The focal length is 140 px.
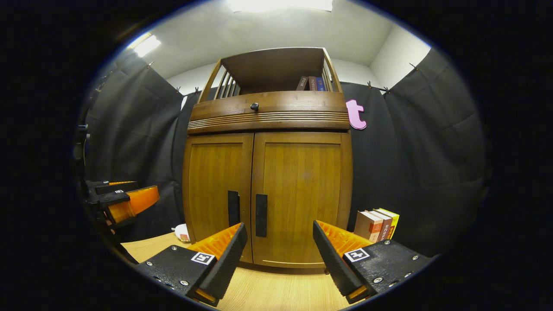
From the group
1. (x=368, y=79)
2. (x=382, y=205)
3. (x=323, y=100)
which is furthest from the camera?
(x=368, y=79)

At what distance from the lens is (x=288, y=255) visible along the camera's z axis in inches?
13.79

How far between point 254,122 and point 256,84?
0.701m

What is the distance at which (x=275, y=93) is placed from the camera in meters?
0.430

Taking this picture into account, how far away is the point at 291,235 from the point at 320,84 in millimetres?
817

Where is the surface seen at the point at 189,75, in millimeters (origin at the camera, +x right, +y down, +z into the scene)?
(-1502, -1609, 1563)

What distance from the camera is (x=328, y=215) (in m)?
0.342

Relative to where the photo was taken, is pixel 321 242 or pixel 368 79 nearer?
pixel 321 242

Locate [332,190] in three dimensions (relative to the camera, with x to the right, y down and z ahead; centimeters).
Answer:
(15.2, 9.9, 35.0)

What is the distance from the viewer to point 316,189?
0.361 meters

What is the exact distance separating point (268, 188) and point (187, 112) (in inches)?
50.75

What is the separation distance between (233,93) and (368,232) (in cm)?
119.1

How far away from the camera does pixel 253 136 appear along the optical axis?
42.1cm

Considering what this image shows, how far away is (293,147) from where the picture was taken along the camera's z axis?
39.2cm

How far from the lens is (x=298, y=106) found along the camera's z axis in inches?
15.99

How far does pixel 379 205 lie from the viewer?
30.52 inches

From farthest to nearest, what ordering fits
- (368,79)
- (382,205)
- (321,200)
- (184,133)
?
(368,79)
(184,133)
(382,205)
(321,200)

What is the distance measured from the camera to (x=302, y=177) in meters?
0.375

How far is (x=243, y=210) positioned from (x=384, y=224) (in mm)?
514

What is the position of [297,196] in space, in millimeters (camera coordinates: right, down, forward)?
(54, 118, 370)

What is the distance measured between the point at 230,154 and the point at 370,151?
949 millimetres

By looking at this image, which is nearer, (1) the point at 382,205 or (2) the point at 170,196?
(1) the point at 382,205

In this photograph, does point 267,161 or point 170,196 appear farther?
point 170,196
